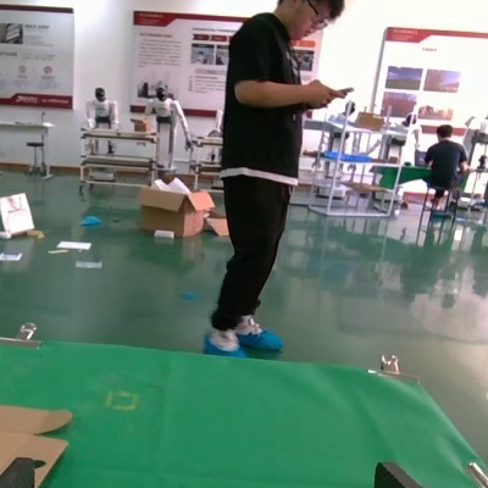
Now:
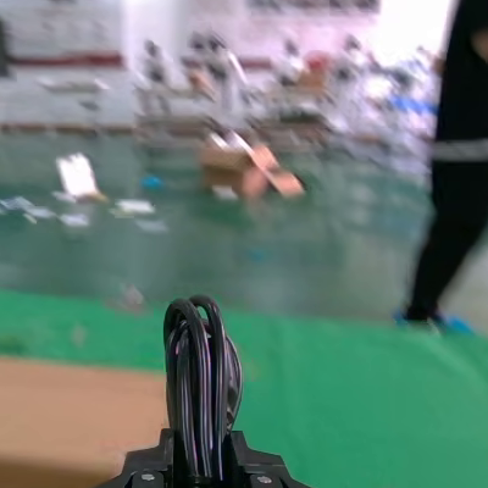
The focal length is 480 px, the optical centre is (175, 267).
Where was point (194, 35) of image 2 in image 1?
[142, 84]
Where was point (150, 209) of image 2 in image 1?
[89, 248]
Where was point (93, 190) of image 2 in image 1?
[32, 229]
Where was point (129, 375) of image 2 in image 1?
[3, 410]
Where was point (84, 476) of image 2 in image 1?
out of view
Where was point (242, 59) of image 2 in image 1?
[188, 108]
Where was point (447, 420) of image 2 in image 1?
[312, 452]
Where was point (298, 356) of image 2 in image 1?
[181, 391]
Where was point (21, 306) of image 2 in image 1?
out of view
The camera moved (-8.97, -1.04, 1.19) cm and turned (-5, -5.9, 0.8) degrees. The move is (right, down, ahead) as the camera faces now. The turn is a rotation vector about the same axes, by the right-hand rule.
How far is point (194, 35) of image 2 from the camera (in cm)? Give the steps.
In image 1: (142, 84)
Lens distortion: small
With the camera's turn undone = (142, 84) rotated by (5, 5.9, -0.8) degrees = (188, 35)
Disparity in x = 188 - 194 = -6 px, too small to triangulate
Depth ~ 599.8 cm
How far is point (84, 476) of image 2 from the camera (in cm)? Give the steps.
In image 1: out of view, so can't triangulate
Depth ~ 40.3 cm
